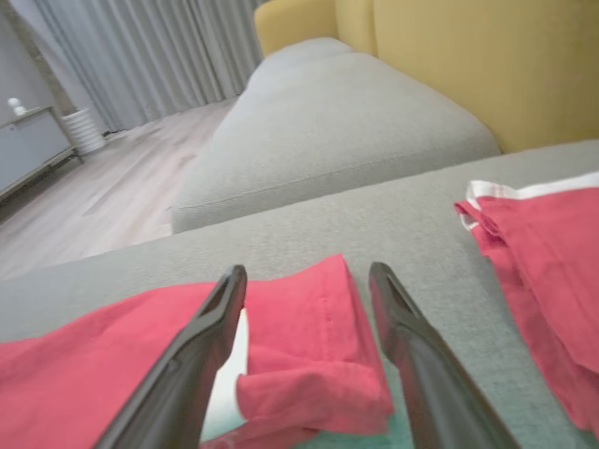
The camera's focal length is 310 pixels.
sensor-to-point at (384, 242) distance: 23 cm.
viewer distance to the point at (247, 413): 11 cm.
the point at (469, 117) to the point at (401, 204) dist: 32 cm.
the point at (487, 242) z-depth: 16 cm.
